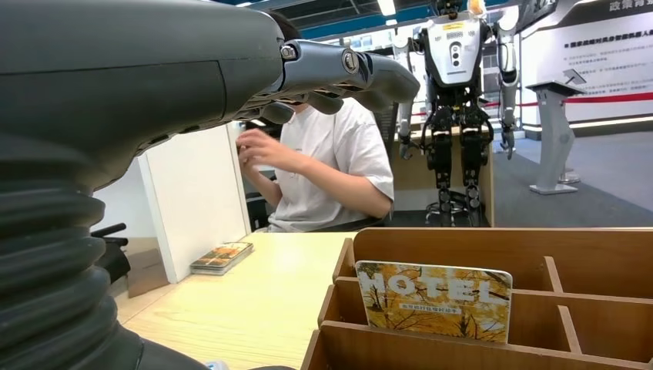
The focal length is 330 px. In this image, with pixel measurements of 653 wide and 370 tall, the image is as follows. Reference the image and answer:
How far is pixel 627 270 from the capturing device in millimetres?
143

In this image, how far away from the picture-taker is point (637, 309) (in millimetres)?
121

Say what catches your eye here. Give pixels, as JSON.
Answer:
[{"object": "yellow-printed hotel key card", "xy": [433, 301]}]

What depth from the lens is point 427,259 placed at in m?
0.17

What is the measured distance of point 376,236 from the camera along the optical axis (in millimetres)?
181

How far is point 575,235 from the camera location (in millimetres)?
147

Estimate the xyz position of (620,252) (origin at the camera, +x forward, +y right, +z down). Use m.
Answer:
(0.143, 0.127, 0.028)

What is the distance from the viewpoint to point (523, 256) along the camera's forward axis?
0.16 m

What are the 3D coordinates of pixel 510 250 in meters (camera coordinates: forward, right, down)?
(0.158, 0.088, 0.030)

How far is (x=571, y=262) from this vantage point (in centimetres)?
15.0

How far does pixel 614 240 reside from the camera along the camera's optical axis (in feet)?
0.47
